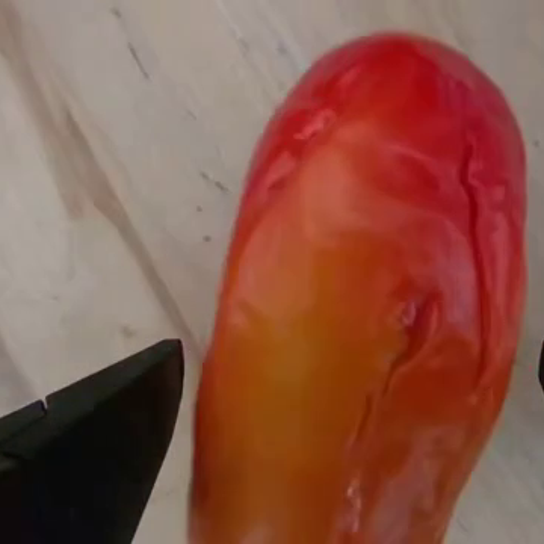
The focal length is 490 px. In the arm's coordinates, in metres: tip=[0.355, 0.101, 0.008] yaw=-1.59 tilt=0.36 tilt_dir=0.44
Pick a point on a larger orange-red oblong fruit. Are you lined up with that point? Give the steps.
Larger orange-red oblong fruit: at (355, 272)
Spot straight below the gripper: (360, 356)
Offset right in the picture ~ 0.002 m
Offset up in the picture ~ 0.020 m
Picture right, in the arm's axes = (cos(yaw), sin(yaw)) = (cos(-1.59), sin(-1.59)) = (-0.019, -1.000)
Picture up, in the arm's axes = (-sin(yaw), cos(yaw)) = (1.000, -0.019)
Move = offset right * picture right + offset up * picture up = 0.002 * (-0.019, -1.000) + 0.020 * (1.000, -0.019) = (0.020, -0.002) m
Target = tip + move = (0.355, 0.101) + (0.020, -0.002) = (0.375, 0.099) m
Distance to move = sqrt(0.020**2 + (-0.002)**2) = 0.02010 m
Lined up (within 0.02 m)? 0.02010 >= 0.02, so no
